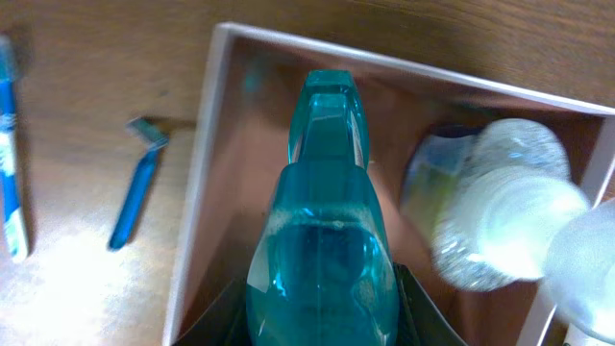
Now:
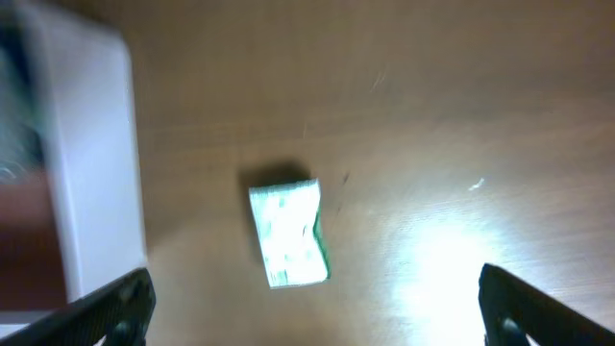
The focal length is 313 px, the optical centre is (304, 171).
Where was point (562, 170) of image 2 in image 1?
out of view
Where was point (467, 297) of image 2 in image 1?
out of view
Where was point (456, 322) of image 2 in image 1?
out of view
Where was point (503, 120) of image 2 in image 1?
out of view
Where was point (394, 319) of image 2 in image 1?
out of view
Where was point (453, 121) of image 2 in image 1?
out of view
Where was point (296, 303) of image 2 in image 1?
out of view
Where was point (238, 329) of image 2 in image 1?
out of view
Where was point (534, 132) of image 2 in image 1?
out of view
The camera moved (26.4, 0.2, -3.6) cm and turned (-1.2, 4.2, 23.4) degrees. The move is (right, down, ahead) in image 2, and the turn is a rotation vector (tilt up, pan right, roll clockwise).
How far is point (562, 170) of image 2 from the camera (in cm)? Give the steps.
Match in image 1: out of view, so can't triangulate
Depth by eye ≈ 30.4 cm
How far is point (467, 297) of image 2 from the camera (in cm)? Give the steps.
Match in image 1: out of view, so can't triangulate
Depth by eye ≈ 32.4 cm
